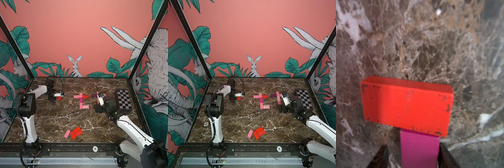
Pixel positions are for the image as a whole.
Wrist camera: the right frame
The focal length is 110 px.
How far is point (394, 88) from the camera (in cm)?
7.2
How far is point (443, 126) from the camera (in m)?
0.071
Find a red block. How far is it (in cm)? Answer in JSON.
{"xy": [406, 106], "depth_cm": 7.4}
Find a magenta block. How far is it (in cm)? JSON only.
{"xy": [420, 159], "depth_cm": 8.4}
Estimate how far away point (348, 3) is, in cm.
7.4
